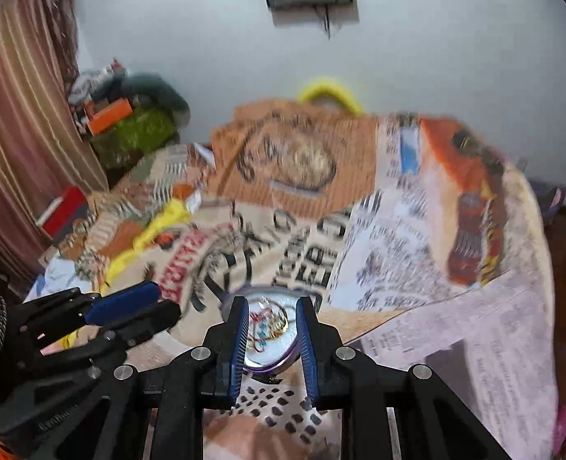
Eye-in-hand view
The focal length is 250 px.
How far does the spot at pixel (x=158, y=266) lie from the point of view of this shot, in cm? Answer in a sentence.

In camera coordinates, the spot at pixel (x=158, y=266) has a depth of 34.3 centimetres.

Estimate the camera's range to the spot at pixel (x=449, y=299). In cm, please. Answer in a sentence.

The spot at pixel (x=449, y=299) lies at roughly 24.2 centimetres from the camera.

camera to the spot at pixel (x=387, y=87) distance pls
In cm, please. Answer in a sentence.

From the lens, the spot at pixel (x=387, y=87) is about 105.4 centimetres away.

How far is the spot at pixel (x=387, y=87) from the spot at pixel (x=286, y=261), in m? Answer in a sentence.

The distance separating the spot at pixel (x=387, y=87) and the spot at pixel (x=286, y=261) is roughly 1.169 metres.

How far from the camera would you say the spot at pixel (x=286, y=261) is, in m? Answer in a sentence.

From the lens, the spot at pixel (x=286, y=261) is about 0.333 metres away.

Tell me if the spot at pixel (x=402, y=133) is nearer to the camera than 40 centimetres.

No.

